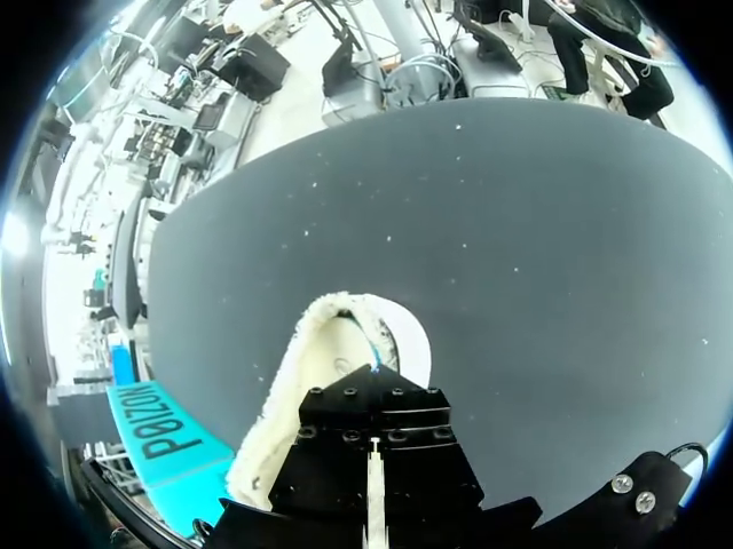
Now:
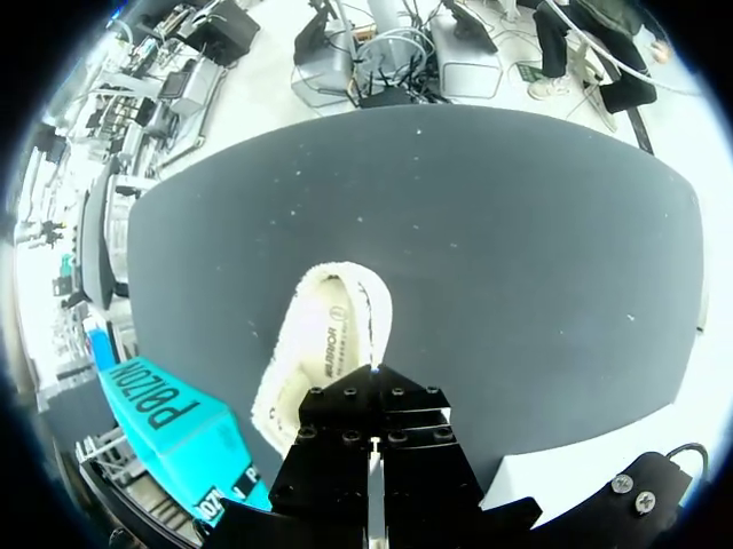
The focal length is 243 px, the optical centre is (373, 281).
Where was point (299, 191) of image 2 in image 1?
[315, 206]
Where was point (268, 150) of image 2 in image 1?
[284, 163]
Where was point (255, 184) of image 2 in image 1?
[269, 201]
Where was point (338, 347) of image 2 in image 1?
hidden
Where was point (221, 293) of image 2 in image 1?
[228, 325]
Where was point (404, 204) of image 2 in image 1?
[446, 214]
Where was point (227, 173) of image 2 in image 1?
[241, 191]
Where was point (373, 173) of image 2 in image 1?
[405, 178]
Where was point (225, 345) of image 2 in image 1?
[229, 384]
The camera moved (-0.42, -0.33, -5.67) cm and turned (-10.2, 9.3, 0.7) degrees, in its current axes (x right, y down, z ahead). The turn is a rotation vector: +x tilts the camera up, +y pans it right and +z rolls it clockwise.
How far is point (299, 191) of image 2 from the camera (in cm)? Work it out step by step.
In image 1: (315, 206)
Lens distortion: too large to triangulate
Estimated depth: about 22.4 cm
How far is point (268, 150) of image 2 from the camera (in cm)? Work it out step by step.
In image 1: (284, 163)
Lens distortion: too large to triangulate
Estimated depth: about 23.0 cm
